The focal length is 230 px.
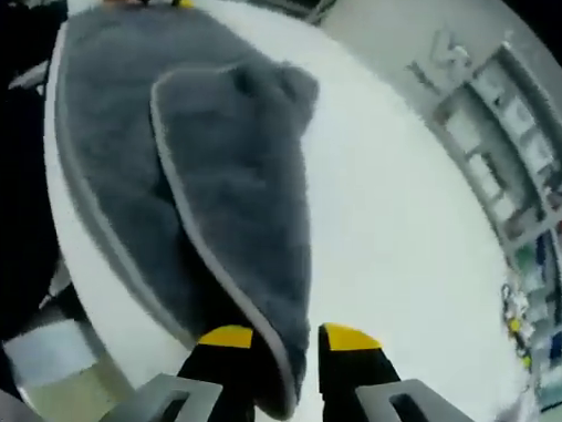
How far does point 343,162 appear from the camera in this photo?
27.3 centimetres

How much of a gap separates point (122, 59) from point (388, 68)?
111.52 inches

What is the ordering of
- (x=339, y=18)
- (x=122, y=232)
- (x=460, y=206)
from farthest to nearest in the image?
(x=339, y=18), (x=460, y=206), (x=122, y=232)

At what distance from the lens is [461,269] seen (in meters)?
0.332

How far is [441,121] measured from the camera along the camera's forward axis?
5.896ft

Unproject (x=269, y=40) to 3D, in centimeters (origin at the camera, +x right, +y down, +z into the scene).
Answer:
(-2.7, -38.6, 43.0)

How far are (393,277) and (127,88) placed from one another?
324 mm

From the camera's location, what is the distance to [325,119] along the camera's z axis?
315mm

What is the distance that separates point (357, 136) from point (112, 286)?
14.00 inches

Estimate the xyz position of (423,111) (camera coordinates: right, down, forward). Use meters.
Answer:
(1.587, -1.128, 2.119)

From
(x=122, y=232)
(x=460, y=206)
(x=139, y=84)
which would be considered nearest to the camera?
(x=122, y=232)

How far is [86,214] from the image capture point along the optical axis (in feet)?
0.345

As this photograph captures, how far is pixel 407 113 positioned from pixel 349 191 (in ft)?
2.396

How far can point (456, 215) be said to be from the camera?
0.453 m

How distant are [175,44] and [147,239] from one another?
0.290 meters

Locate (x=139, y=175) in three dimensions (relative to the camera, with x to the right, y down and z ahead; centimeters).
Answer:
(-9.5, -2.4, 13.7)

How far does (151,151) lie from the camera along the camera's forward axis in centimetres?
15.0

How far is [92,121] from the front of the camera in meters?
0.133

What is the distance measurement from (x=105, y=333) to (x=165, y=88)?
21.1 centimetres

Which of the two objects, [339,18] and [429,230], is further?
[339,18]

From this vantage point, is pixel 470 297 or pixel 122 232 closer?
pixel 122 232

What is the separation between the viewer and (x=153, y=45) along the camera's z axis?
222 millimetres

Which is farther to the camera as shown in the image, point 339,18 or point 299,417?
point 339,18
